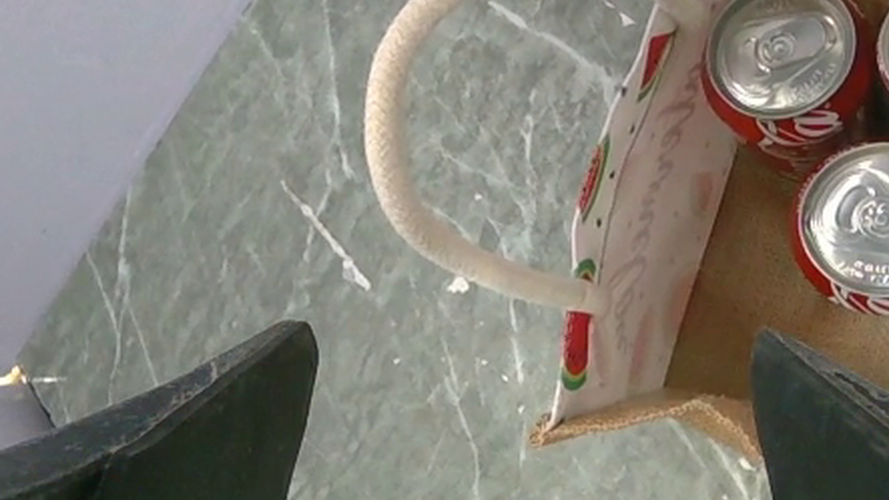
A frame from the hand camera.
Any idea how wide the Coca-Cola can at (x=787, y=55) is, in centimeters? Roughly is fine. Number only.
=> 7
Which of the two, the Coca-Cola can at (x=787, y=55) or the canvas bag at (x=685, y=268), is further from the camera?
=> canvas bag
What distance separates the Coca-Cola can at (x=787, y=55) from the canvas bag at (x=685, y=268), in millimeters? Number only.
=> 135
